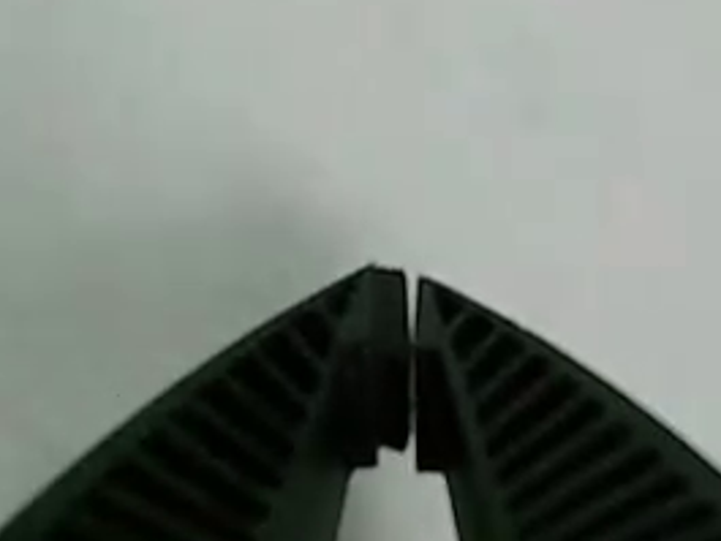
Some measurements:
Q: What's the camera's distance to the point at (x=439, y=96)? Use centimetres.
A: 14.8
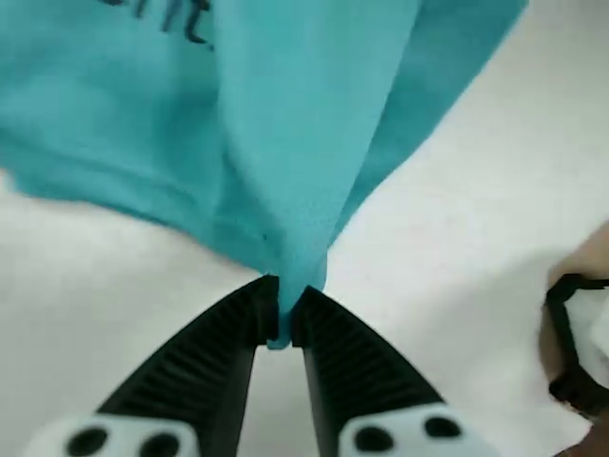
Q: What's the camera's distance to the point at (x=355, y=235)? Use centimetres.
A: 17.8
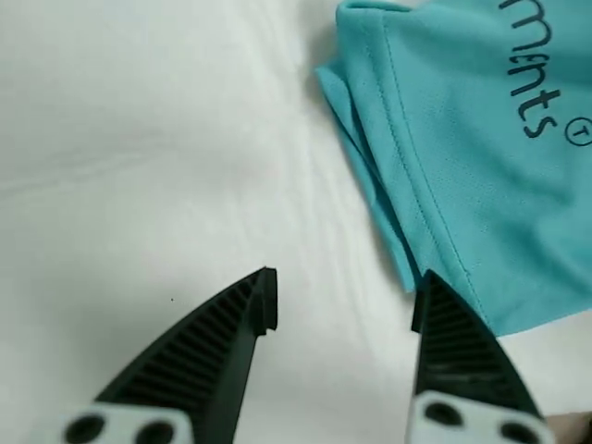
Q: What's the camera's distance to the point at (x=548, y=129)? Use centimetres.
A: 17.6
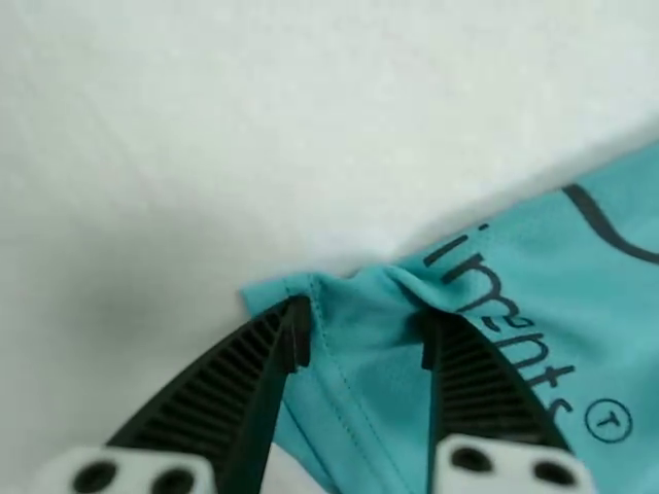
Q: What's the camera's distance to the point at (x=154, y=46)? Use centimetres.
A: 11.9
